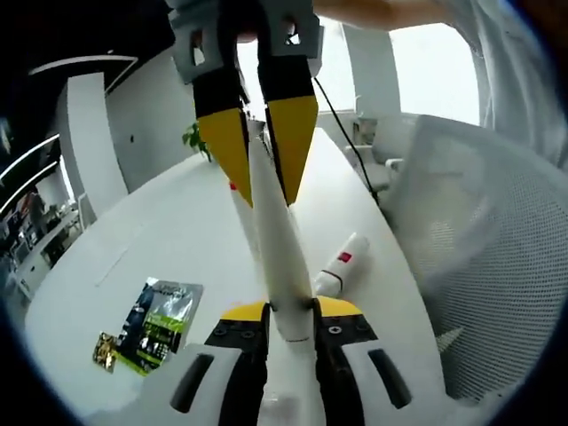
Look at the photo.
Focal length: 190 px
Q1. Measure the straight-line distance from the green packet at x=155, y=321 to the small red-labelled bottle at x=341, y=264. Answer in cm.
A1. about 25.3 centimetres

Q2. Is the small red-labelled bottle at x=341, y=264 at less than 30 centimetres from the camera? (yes/no)
A2. yes

Q3. What's the depth to the counter at x=169, y=240? Answer in cm.
A3. about 34.7 centimetres

Q4. What's the camera depth reading for the green packet at x=155, y=321? Answer in cm.
A4. about 17.3 centimetres

Q5. Estimate depth: the spot at x=171, y=148. Answer in cm.
A5. about 232.7 centimetres

